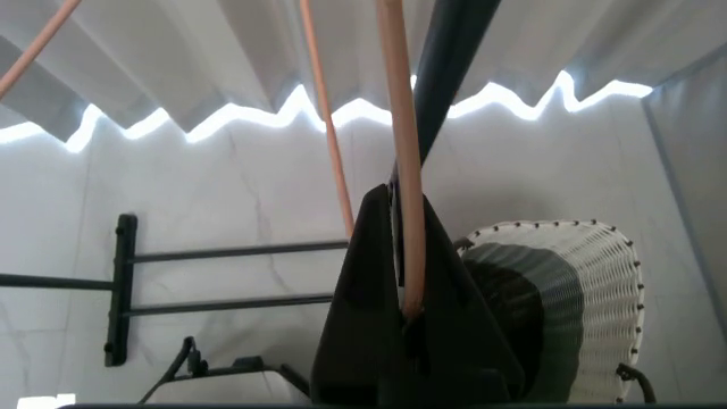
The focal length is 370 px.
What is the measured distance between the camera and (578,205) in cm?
106.6

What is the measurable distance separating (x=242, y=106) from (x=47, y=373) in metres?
0.903

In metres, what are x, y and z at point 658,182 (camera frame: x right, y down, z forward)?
(0.883, -0.061, 1.075)

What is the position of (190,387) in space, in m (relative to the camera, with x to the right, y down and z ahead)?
(-0.334, 0.360, 0.702)

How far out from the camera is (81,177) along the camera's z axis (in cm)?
107.8

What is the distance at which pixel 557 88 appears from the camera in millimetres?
1136

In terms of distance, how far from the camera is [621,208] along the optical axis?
106.0 cm

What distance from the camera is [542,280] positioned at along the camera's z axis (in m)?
0.822

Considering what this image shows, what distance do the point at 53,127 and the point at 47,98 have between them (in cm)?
9.9

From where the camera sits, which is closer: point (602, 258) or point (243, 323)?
point (602, 258)

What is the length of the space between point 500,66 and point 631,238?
618 mm

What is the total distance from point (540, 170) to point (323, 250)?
0.682 meters

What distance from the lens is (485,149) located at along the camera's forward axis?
109.6 centimetres

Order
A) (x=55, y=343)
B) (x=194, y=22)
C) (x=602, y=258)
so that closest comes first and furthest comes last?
(x=602, y=258), (x=194, y=22), (x=55, y=343)

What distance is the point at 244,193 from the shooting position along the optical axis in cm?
107.3

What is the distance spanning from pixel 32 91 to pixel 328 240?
870mm

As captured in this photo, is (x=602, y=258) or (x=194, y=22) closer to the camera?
(x=602, y=258)

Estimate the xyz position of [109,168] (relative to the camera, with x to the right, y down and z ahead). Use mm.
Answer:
(-757, -102, 1085)

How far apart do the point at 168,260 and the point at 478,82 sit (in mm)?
1021

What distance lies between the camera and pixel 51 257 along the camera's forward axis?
1024 millimetres

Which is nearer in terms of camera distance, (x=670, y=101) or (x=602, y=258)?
(x=602, y=258)

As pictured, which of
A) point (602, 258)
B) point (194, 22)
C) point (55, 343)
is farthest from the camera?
point (55, 343)

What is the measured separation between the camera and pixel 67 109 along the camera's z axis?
1047 millimetres
